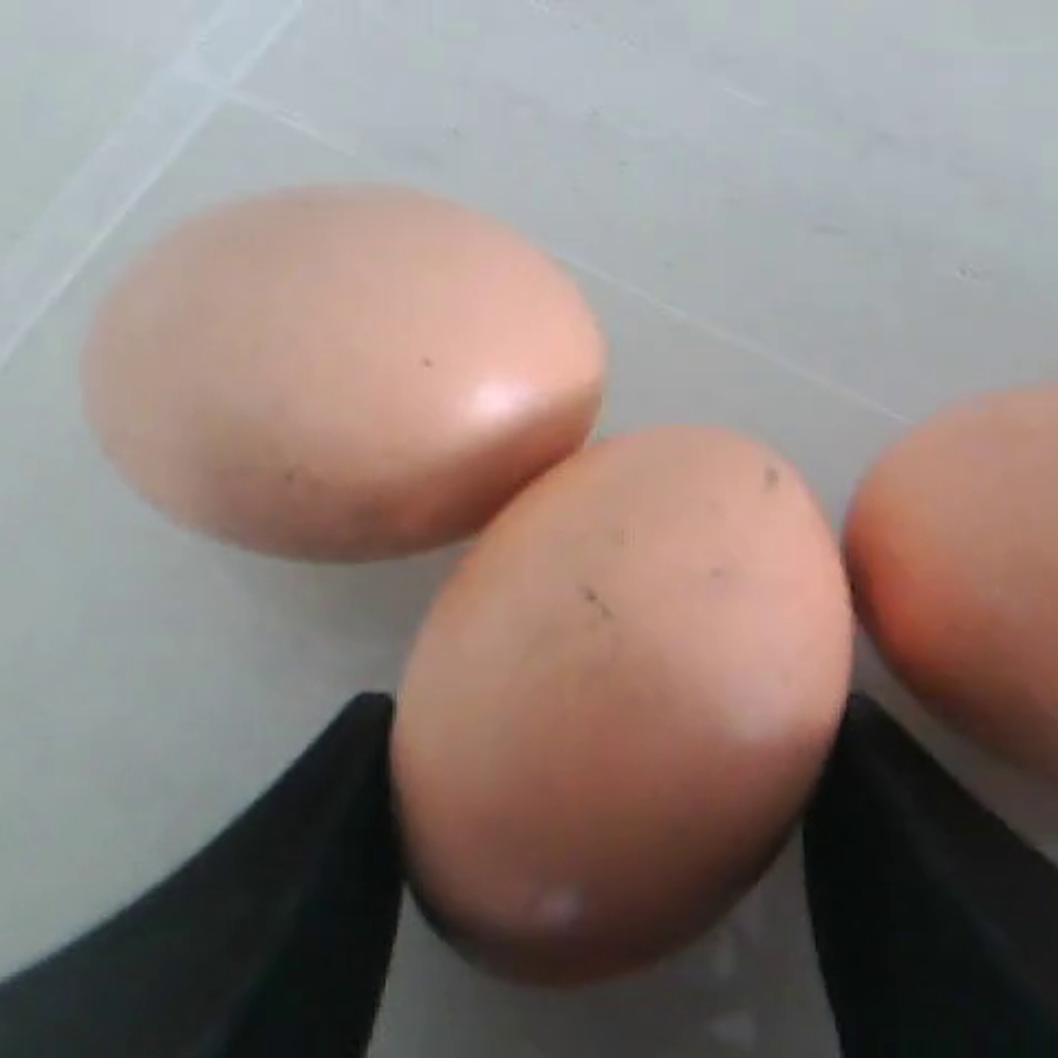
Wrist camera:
**Question:** Is the brown egg at 333,373 small enough across to fit a 7cm opening? Reply YES or NO.
**Answer:** YES

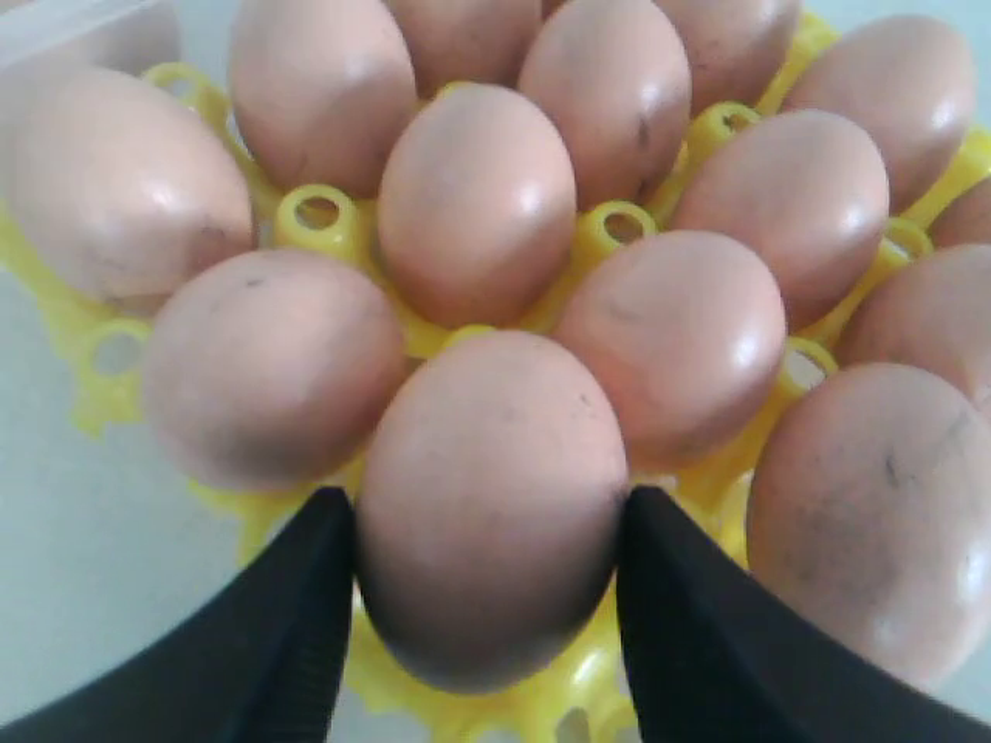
**Question:** Is the smooth orange-brown oval egg at 476,205 small enough across to fit a 2.2cm opening? Reply YES or NO.
**Answer:** NO

